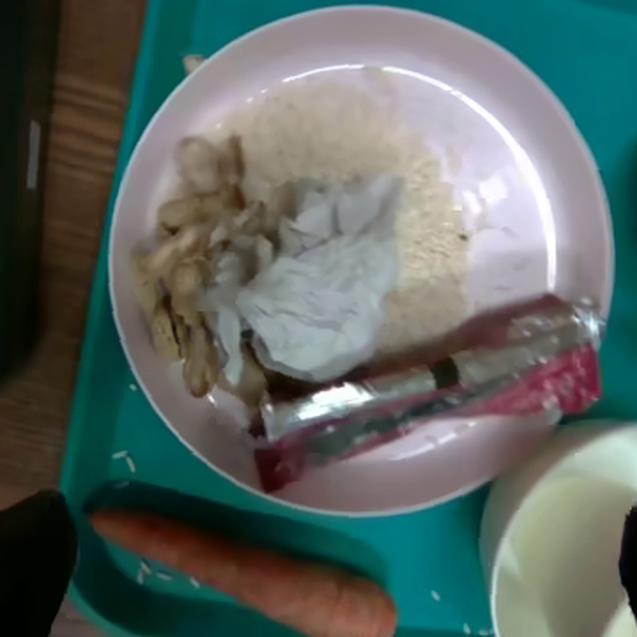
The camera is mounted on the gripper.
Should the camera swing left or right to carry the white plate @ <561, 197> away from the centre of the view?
left

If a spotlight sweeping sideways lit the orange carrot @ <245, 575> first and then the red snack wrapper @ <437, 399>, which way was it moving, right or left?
right

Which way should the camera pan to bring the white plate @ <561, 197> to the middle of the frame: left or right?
right

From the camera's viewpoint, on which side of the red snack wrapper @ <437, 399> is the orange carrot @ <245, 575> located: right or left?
left

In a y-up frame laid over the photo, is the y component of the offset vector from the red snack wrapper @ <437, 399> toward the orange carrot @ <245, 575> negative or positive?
negative

